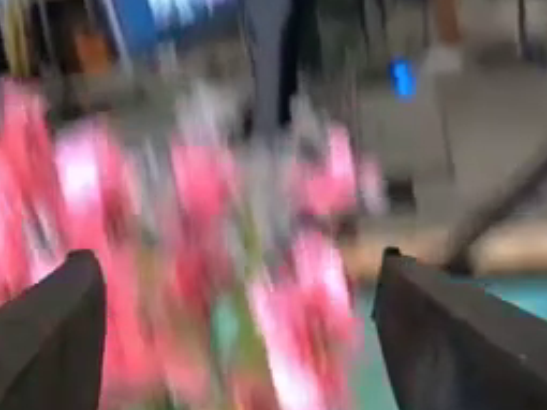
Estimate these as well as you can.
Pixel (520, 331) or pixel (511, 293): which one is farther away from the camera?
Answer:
Pixel (511, 293).
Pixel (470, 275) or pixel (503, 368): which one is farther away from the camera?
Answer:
Pixel (470, 275).
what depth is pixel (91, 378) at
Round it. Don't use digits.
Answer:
Four inches.
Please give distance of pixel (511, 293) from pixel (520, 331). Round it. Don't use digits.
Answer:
Twenty-nine inches.
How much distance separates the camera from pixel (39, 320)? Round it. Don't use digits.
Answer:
Three inches.
